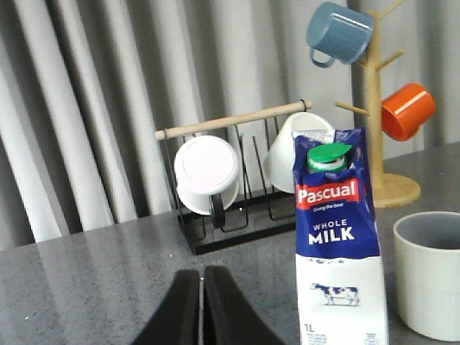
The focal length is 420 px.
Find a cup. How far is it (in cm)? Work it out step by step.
Location: (457, 276)
Opposite edges: (440, 211), (440, 340)
Span in the image = 340 - 211 = 129 px
True span: about 12.4 cm
Distance from the camera = focal length * true span / span in the image = 420 * 12.4 / 129 = 40.4 cm
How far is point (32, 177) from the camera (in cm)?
72.3
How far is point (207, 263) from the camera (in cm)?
59.1
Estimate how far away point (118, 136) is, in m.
0.752
